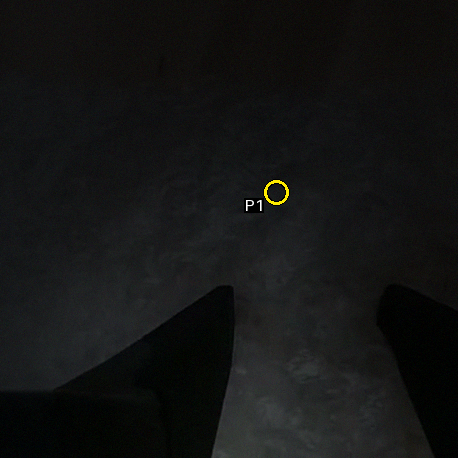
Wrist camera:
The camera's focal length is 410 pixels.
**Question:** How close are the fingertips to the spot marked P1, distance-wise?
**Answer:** Approx. 3.3 cm

